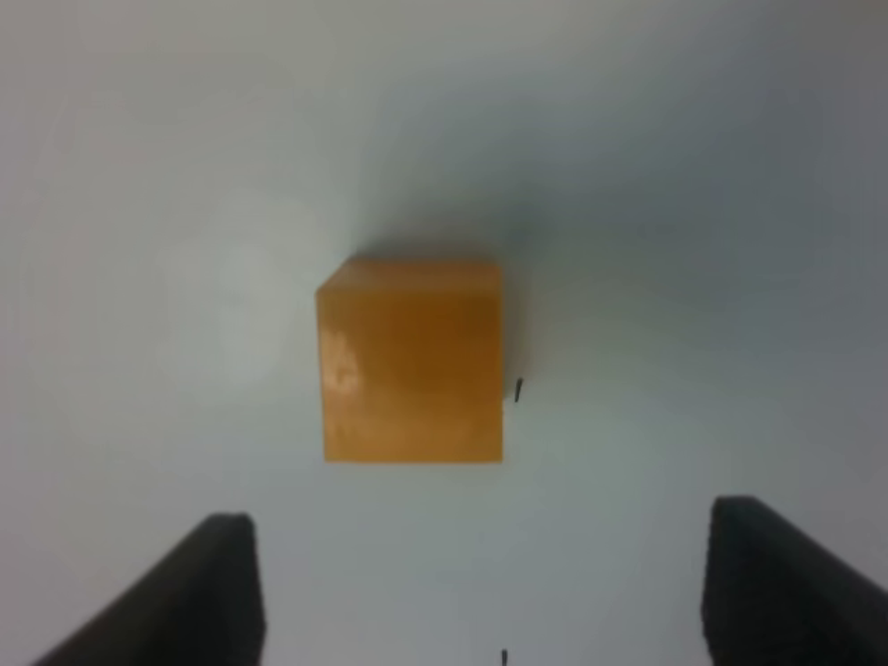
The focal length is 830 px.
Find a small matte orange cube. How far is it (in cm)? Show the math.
Location: (412, 362)
Edges: (319, 360), (502, 360)
Span in the image = 502 - 319 = 183 px
Actual span: about 3.8 cm
Distance = focal length * actual span / span in the image = 830 * 3.8 / 183 = 17.2 cm
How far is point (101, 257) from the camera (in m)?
0.218
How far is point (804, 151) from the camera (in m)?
0.197
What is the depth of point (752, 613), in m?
0.103
